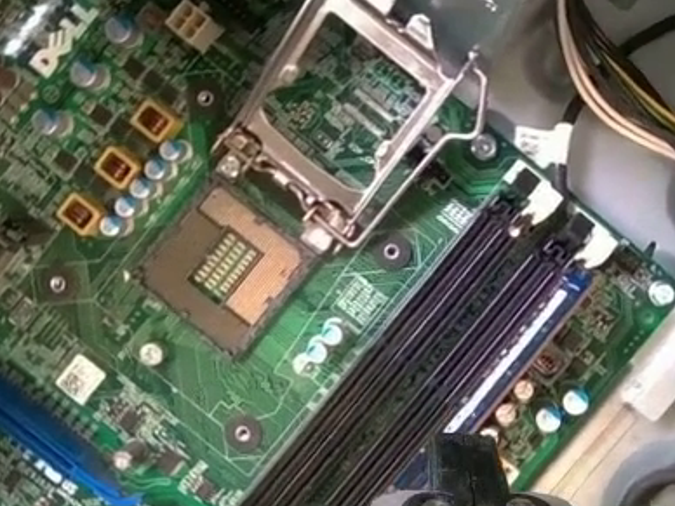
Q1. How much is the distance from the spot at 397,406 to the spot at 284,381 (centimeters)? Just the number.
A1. 3.7

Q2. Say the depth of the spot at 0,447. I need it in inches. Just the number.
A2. 9.2

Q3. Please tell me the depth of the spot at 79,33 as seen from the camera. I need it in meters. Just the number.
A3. 0.222

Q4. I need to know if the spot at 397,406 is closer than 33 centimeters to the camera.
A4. yes

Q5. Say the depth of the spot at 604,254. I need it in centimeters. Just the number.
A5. 19.0

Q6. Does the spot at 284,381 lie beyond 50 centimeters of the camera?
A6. no

